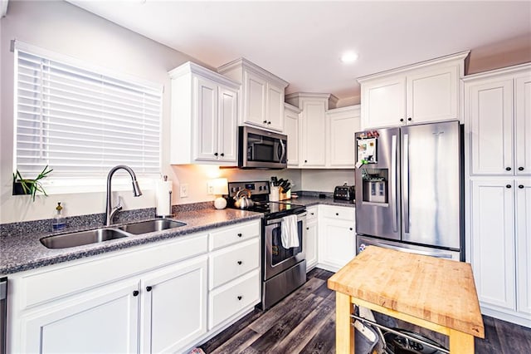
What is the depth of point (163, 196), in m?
2.053
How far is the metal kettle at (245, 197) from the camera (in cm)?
257.4
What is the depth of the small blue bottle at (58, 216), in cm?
157.8
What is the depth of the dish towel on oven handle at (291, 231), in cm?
243.8
